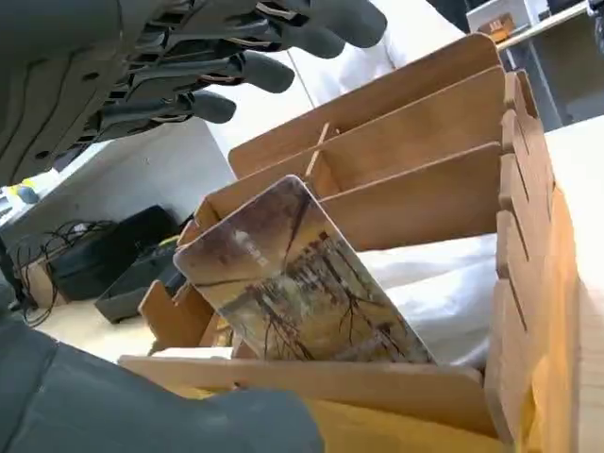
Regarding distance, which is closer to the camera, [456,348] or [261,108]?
[456,348]

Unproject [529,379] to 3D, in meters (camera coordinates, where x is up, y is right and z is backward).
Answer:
(-0.041, 0.061, -0.112)

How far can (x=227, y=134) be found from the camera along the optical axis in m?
0.453

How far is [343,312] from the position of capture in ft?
0.441

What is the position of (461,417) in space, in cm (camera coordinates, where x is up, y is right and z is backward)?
(-4.6, 3.8, -10.0)

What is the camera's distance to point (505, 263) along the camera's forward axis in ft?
0.376

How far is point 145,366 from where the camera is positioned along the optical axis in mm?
187

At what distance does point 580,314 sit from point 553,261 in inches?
2.40

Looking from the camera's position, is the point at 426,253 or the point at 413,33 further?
the point at 413,33

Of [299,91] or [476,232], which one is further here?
[299,91]

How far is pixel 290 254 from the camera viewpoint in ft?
0.419

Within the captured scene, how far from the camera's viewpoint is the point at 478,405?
96 millimetres

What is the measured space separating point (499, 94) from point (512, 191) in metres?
0.074

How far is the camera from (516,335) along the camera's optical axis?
110 millimetres

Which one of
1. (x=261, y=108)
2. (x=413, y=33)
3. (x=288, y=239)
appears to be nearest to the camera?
(x=288, y=239)

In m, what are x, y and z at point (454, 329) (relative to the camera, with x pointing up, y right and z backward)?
(-0.033, 0.048, -0.133)

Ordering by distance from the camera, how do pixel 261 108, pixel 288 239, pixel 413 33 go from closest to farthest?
pixel 288 239, pixel 261 108, pixel 413 33

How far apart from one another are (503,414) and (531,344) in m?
0.035

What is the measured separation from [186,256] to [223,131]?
1.113 ft

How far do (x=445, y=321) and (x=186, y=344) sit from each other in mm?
162

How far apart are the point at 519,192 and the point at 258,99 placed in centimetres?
40.7

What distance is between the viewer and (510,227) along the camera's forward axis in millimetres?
123

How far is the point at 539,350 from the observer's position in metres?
0.124
